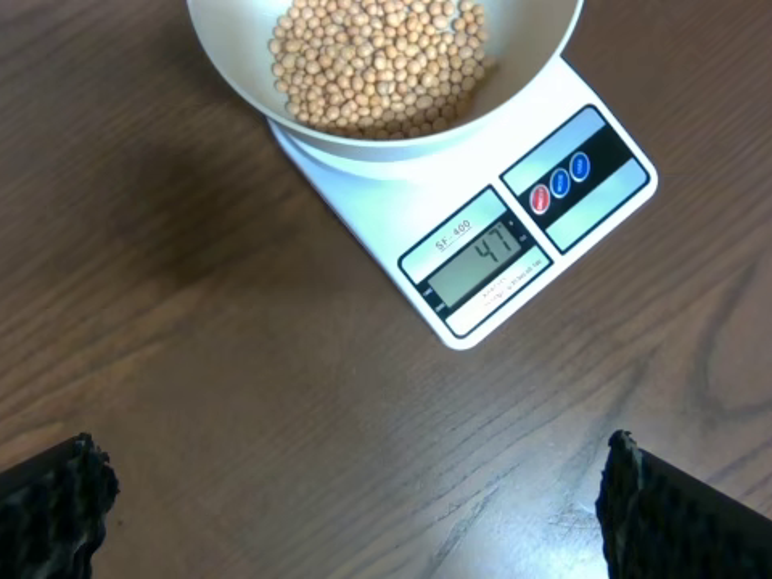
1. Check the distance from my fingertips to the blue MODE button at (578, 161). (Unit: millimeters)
about 251 millimeters
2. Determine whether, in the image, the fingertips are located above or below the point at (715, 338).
below
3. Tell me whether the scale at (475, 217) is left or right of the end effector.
right
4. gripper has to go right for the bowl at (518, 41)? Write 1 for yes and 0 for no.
1
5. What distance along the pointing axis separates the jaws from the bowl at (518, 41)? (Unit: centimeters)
about 20.0 centimeters
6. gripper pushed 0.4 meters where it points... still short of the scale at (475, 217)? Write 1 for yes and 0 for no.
0
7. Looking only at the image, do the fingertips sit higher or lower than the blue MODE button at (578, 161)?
lower
